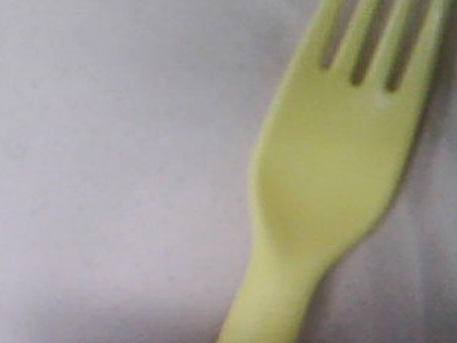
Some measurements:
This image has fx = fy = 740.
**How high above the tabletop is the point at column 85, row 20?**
0.0 cm

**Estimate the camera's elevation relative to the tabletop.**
14.3 cm

